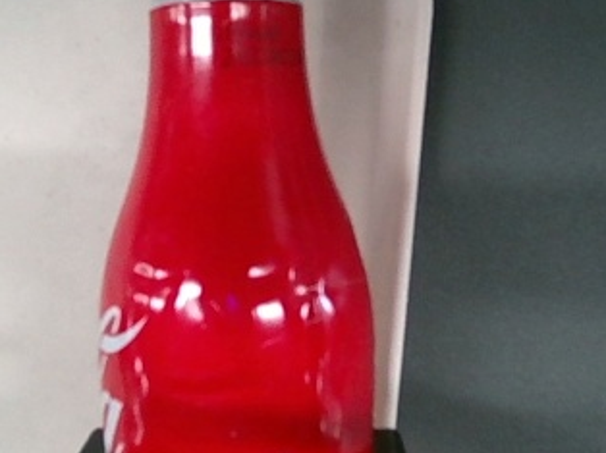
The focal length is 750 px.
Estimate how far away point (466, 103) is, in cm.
18.0
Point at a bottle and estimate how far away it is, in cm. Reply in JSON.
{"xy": [238, 311], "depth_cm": 11.7}
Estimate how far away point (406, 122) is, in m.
0.177
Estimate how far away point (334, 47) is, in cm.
17.9
